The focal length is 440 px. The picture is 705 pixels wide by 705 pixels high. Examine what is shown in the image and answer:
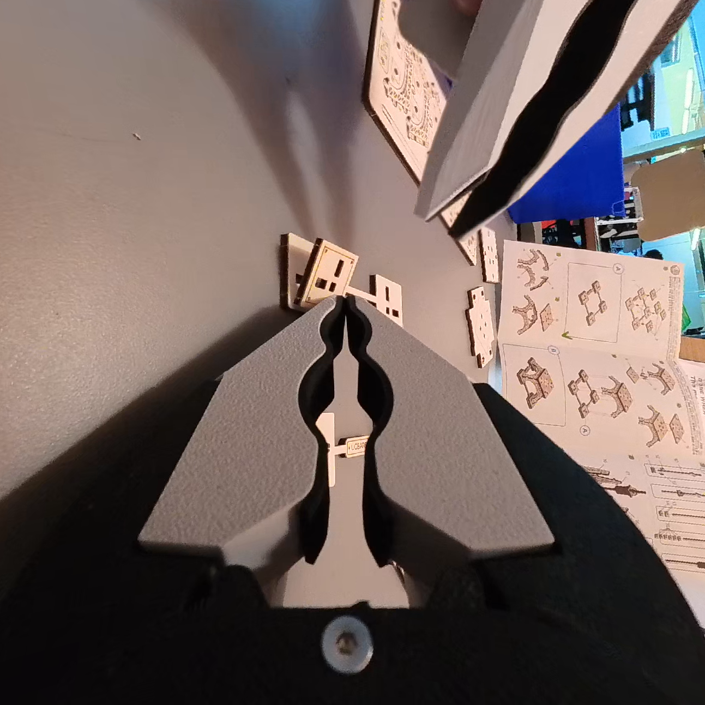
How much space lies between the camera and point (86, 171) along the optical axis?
3.66 inches

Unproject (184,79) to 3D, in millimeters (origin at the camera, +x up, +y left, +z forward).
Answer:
(75, 46, 116)

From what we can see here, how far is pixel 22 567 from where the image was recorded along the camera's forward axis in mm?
80

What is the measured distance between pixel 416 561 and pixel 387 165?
0.199 m

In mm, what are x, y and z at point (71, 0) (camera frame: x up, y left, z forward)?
(77, 61, 92)

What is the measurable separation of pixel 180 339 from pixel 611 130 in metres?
0.377

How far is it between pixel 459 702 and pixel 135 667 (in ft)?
0.114

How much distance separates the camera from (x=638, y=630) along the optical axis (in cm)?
5.6

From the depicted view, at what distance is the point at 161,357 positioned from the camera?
0.106 meters

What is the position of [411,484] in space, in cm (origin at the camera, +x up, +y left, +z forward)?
(-2.2, -1.0, 7.3)

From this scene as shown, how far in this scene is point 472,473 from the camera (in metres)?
0.075

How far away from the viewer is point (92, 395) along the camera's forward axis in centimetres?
9.2

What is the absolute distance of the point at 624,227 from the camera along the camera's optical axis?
1893mm

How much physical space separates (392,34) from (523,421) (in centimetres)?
23.6

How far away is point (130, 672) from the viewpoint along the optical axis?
4.8cm

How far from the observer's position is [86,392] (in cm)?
9.1
